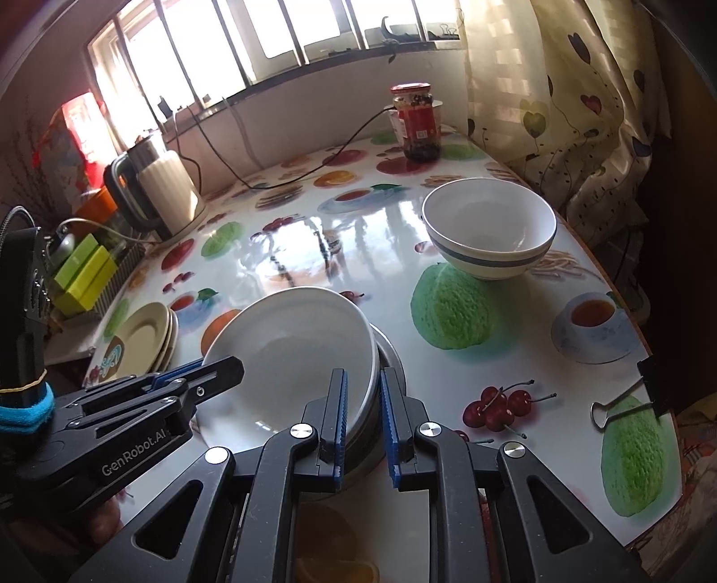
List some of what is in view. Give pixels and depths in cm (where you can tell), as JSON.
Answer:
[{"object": "steel bowl", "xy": [387, 358], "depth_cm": 15.6}, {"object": "binder clip", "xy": [627, 403]}]

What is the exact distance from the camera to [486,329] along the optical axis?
0.643 feet

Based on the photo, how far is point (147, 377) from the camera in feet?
0.422

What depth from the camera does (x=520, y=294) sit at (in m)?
0.206

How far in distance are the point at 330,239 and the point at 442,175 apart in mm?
202

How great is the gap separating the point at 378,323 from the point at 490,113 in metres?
0.504

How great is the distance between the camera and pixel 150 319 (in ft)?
0.933

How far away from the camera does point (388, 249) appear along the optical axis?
28.5 centimetres

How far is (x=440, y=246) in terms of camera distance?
7.66 inches

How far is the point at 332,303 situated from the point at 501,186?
0.194 metres

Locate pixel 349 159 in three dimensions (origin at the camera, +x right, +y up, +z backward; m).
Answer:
(-0.017, 0.290, -0.500)

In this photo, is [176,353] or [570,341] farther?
[176,353]

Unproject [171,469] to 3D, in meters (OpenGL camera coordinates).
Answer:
(-0.171, -0.151, -0.176)

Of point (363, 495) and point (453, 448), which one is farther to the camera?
point (363, 495)

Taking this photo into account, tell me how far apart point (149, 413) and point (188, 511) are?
0.043 metres

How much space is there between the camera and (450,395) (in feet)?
0.566

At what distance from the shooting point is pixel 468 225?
0.233 m

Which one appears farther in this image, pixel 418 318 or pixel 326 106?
pixel 326 106
